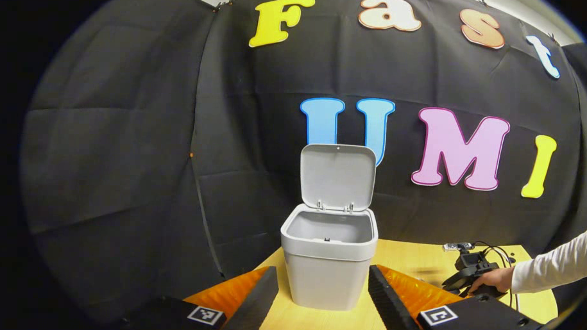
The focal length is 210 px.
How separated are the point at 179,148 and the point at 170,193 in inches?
7.86

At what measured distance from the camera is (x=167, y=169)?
69.3 cm

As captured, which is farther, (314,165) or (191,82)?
(191,82)

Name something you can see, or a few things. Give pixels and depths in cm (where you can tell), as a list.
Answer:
- white sleeve [569, 255]
- garbage bin [330, 259]: 38.4 cm

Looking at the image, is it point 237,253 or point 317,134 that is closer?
point 317,134

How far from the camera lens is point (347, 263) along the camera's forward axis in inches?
14.78

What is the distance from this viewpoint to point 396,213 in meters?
0.721

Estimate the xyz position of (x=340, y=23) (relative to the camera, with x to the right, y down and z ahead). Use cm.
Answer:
(14.8, -62.7, 59.8)

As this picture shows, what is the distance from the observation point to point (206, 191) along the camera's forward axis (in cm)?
85.9

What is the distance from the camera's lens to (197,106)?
2.549ft

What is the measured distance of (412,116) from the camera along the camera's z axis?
22.93 inches

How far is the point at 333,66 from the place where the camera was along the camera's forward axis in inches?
25.85

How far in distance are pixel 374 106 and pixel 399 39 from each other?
1.039 feet

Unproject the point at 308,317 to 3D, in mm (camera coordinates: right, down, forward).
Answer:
(17, 469, 412)

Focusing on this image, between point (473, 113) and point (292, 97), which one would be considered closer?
point (473, 113)

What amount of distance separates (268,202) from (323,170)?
50.3cm

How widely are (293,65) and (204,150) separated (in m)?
0.536

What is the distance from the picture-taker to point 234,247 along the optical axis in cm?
96.4
